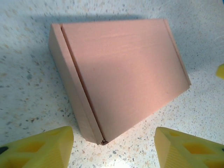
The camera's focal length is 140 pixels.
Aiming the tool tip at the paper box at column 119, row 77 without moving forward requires 0.2 inches right and 0.8 inches up.
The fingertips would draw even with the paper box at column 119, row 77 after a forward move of 1.8 inches.
